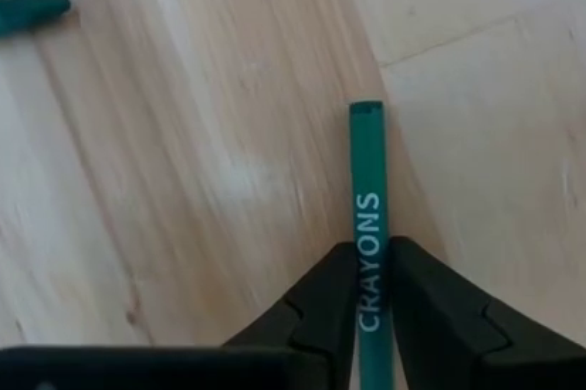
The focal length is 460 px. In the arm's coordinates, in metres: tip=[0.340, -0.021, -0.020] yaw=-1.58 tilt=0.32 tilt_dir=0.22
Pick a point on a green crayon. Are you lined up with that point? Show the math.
Green crayon: at (365, 207)
Spot straight below the gripper: (376, 264)
Error right in the image ~ -0.002 m
Error up in the image ~ 0.015 m
Image right, in the arm's axes = (cos(yaw), sin(yaw)) = (cos(-1.58), sin(-1.58)) = (-0.009, -1.000)
Image up, in the arm's axes = (-sin(yaw), cos(yaw)) = (1.000, -0.009)
Move = error right * image right + error up * image up = -0.002 * (-0.009, -1.000) + 0.015 * (1.000, -0.009) = (0.015, 0.002) m
Target = tip + move = (0.340, -0.021) + (0.015, 0.002) = (0.355, -0.019) m
Length of the move = sqrt(0.015**2 + 0.002**2) = 0.015 m
Lined up (within 0.02 m)? 0.015 < 0.02, so yes
